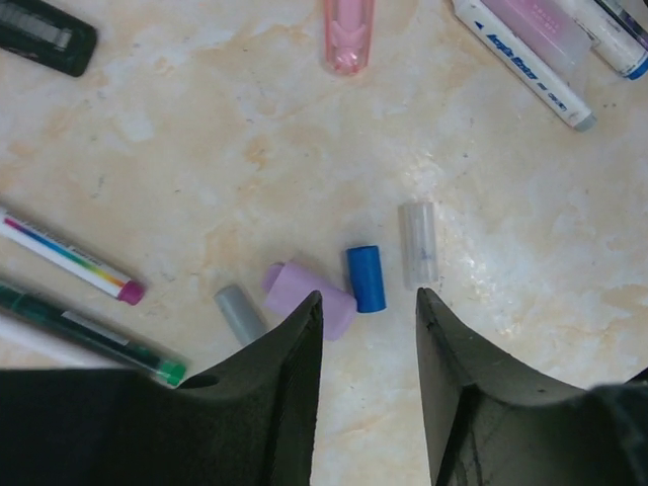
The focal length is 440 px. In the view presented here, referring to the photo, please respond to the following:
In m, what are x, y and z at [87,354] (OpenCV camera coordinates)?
(-0.105, 0.050, 0.206)

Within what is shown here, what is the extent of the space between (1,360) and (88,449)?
8.81 inches

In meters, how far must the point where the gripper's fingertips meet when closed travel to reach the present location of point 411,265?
0.077

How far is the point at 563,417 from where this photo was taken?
0.135 feet

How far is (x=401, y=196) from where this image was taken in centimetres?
21.9

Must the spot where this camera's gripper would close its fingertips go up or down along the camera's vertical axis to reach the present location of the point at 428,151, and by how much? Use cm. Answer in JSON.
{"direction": "up", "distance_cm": 6.6}

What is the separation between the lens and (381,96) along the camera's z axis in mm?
217

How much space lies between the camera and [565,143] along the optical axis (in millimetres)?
223

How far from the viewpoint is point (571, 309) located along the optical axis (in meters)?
0.225

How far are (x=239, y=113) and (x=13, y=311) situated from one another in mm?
131

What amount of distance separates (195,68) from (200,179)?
0.172ft

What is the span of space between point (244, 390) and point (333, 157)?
164 mm

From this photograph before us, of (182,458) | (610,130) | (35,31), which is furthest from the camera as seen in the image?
(610,130)

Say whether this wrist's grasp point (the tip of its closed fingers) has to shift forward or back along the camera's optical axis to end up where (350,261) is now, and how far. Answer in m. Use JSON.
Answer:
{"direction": "forward", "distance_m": 0.060}

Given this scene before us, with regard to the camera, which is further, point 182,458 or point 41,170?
point 41,170

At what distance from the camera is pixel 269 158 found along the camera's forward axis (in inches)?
8.49

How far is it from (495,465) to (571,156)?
213mm

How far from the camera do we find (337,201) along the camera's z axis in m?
0.218

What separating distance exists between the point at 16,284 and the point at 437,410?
0.659 ft

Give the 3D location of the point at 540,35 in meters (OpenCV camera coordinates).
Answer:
(0.109, -0.104, 0.208)

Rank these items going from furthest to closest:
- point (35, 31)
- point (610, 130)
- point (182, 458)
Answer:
point (610, 130)
point (35, 31)
point (182, 458)

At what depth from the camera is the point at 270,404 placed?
68 mm

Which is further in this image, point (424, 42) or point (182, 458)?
point (424, 42)

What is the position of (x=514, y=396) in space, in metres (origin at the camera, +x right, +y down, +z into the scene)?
(0.027, 0.022, 0.060)

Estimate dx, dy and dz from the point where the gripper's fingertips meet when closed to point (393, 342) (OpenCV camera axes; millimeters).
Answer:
(19, 32, 73)

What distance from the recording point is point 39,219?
0.212 m
